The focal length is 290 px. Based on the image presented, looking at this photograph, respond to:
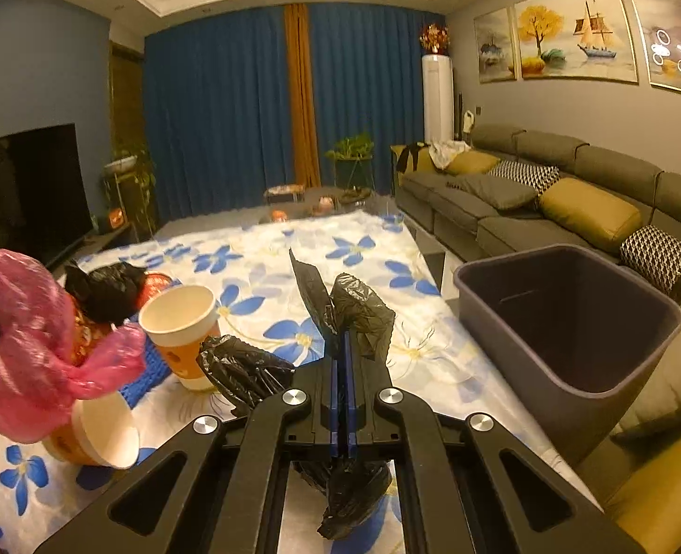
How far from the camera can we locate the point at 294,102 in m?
2.66

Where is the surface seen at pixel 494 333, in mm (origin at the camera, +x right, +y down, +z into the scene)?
(131, 49, 220)

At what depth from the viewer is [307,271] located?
128mm

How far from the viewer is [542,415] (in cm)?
15.7

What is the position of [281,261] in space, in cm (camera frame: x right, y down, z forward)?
(-9.1, -2.3, 44.4)

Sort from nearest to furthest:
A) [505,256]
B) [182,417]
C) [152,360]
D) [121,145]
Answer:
[182,417]
[152,360]
[505,256]
[121,145]

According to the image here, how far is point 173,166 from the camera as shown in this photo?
271.1cm

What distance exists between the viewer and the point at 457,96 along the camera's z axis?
2699 mm

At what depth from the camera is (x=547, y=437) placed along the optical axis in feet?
0.49

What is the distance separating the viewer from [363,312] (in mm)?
120

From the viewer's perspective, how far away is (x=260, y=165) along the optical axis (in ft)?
9.59

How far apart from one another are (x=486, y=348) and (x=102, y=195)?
2.65 metres

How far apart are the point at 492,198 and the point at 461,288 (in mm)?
1504

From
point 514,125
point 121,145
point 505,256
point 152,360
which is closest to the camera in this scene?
point 152,360

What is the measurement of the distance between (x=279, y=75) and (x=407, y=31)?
5.203 feet

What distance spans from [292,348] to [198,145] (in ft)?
10.52

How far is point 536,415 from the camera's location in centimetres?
16.5

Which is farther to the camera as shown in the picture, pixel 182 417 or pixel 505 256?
pixel 505 256

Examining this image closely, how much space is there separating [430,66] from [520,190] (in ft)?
6.60

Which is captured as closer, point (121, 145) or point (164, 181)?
point (121, 145)

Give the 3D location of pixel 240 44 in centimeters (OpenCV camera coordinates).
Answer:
(-107.3, -247.7, 222.9)

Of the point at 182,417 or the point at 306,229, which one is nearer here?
the point at 182,417

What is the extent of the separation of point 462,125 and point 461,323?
129.42 inches
